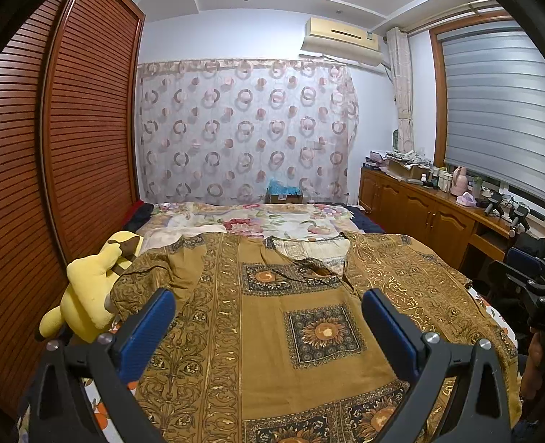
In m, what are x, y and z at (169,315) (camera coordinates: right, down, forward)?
(-0.051, 0.047, 0.095)

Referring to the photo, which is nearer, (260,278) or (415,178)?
(260,278)

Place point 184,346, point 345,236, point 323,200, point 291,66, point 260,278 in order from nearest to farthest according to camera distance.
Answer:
point 184,346 → point 260,278 → point 345,236 → point 291,66 → point 323,200

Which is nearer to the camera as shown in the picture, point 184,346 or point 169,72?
point 184,346

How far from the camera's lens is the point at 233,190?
2.214 meters

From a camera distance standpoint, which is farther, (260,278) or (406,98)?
(406,98)

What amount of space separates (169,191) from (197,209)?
916mm

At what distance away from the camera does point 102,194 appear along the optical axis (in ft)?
2.748

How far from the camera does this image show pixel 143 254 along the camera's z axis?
1.189ft

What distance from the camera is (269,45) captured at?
1690mm

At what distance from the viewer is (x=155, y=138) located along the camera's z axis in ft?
6.200

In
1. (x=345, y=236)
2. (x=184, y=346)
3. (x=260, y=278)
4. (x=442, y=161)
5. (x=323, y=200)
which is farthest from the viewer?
(x=323, y=200)

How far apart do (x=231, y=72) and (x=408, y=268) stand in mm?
2169

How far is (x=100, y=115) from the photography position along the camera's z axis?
718mm

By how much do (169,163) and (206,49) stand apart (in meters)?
1.242

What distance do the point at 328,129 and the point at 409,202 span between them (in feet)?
3.566

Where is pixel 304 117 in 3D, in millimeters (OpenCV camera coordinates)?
(319, -1039, 2034)

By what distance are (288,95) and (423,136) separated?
1.399 m

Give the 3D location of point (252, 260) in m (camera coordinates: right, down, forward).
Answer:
(-0.038, 0.072, 0.413)

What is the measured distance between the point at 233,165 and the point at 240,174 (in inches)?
4.65

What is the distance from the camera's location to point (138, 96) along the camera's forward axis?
167.9 centimetres

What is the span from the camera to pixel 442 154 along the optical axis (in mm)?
1537

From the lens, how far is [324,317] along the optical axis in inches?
10.99
